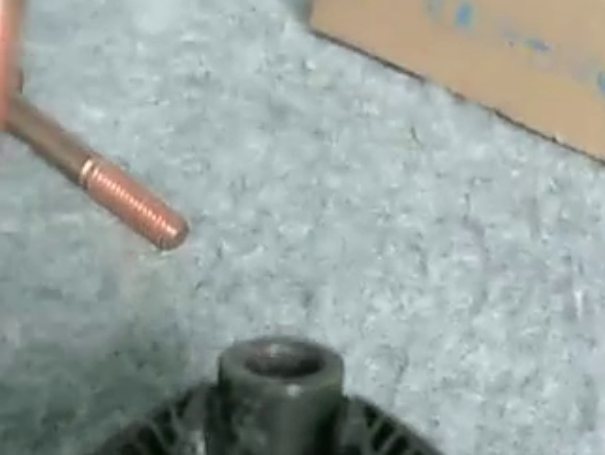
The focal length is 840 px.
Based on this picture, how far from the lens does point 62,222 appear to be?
0.215 meters

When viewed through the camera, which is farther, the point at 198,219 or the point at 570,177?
the point at 570,177

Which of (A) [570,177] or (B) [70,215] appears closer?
(B) [70,215]

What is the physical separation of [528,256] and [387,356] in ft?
0.173

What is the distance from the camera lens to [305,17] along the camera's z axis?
0.279 m

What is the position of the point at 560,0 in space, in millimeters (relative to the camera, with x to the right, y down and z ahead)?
(68, -59, 224)

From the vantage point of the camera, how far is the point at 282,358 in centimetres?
12.4

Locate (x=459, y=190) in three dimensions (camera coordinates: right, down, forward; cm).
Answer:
(4.4, -1.0, 23.8)

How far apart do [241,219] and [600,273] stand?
0.097 m

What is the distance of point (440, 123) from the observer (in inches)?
10.05

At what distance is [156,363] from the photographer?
7.59 inches

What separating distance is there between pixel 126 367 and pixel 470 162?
0.380ft

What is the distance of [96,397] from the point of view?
0.610 ft

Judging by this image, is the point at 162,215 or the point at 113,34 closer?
the point at 162,215

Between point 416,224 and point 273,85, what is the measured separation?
0.210 feet

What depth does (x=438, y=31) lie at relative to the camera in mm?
248

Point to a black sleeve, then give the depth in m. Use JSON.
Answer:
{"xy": [271, 450], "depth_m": 0.114}

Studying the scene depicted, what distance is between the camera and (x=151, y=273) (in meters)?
0.208
